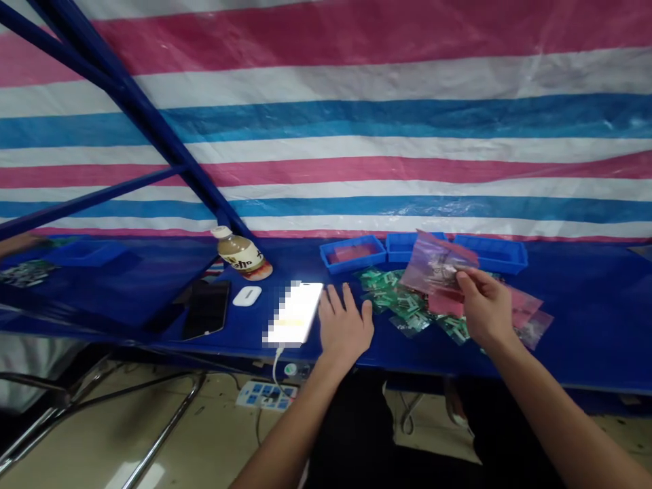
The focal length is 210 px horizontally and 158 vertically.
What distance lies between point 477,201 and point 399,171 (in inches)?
9.18

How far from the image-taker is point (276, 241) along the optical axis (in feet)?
2.391

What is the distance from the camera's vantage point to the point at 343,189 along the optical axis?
0.567 meters

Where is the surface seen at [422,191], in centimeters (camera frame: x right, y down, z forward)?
(25.5, -18.4, 52.9)

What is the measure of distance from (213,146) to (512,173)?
2.114ft

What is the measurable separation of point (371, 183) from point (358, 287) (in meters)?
0.344

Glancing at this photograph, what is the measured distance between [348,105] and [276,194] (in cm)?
31.1

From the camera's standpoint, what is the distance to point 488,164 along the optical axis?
1.297 feet

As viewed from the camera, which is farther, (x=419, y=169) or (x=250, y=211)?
(x=250, y=211)

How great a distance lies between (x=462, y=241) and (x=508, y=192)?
0.191 meters

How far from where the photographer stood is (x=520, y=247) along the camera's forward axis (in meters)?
0.411

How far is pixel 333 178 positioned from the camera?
54.2cm

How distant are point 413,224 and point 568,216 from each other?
370 mm

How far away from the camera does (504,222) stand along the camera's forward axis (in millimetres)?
490

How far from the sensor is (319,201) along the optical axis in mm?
604

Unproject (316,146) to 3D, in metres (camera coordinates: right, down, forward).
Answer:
(-0.017, -0.285, 0.483)

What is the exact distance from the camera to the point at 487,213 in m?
0.499

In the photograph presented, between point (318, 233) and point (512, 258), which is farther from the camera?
point (318, 233)

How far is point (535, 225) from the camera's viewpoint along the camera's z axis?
46.3 cm

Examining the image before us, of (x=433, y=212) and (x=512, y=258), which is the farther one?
(x=433, y=212)

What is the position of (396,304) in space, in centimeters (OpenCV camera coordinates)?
(13.9, 15.8, 40.2)
